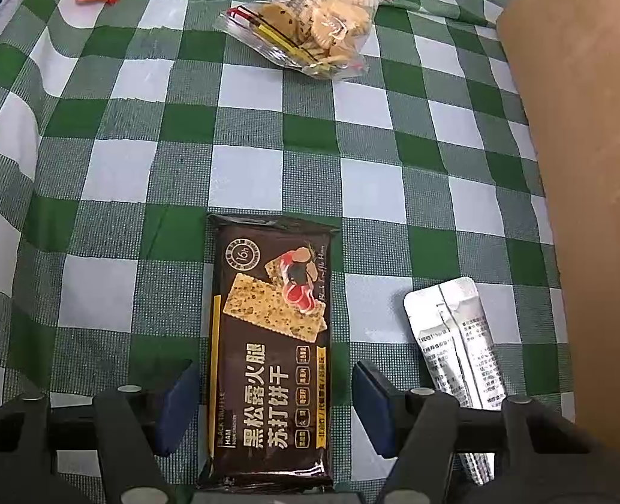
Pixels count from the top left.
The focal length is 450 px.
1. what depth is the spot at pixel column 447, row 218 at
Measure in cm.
The depth of the spot at pixel column 447, row 218 is 22.4 cm.
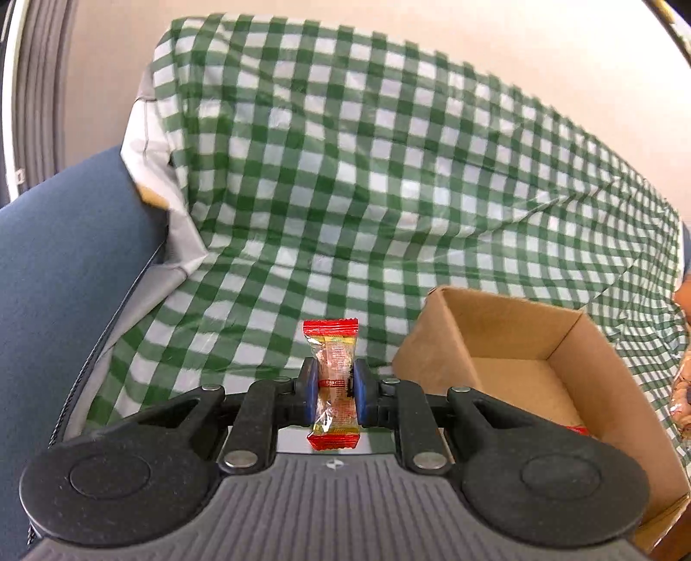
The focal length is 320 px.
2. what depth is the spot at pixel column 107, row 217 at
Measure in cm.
The depth of the spot at pixel column 107, row 217 is 28.9 cm.
